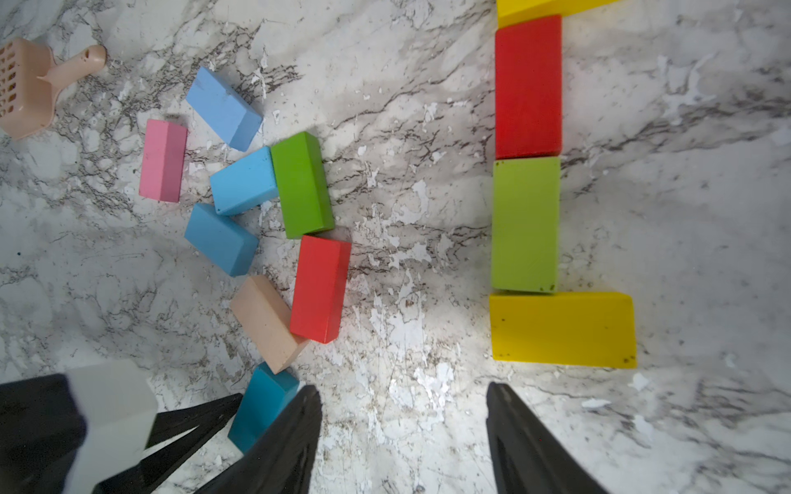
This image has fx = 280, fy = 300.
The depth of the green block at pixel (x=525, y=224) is 135 mm.
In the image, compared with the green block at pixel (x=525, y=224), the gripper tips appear lower.
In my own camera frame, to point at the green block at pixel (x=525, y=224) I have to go up.
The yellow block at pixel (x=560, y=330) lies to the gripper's right.
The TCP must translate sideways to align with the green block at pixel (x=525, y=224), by 61 mm to the right.
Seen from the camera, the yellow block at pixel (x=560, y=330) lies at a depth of 130 mm.
